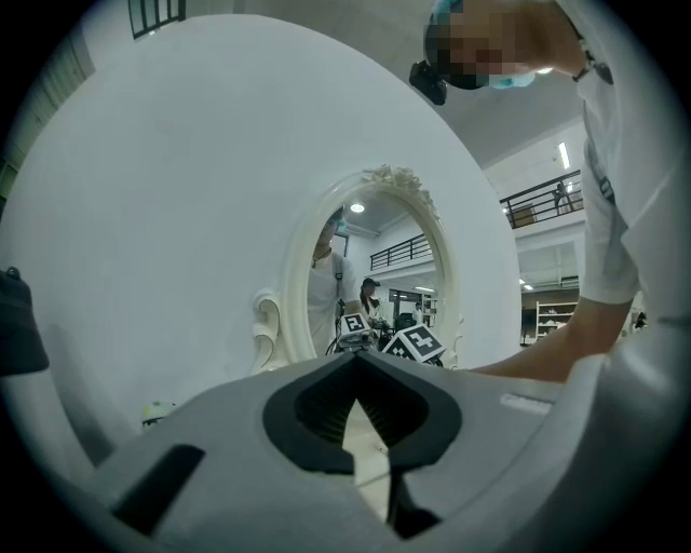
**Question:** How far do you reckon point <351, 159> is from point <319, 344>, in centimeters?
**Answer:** 47 cm.

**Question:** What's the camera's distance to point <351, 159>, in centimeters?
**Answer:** 39 cm.

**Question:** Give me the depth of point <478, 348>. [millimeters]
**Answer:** 566 mm.

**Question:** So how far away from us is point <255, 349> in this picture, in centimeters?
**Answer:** 26 cm.

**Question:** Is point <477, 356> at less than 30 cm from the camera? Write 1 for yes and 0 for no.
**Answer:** 0

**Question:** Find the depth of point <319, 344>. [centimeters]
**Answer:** 32 cm.

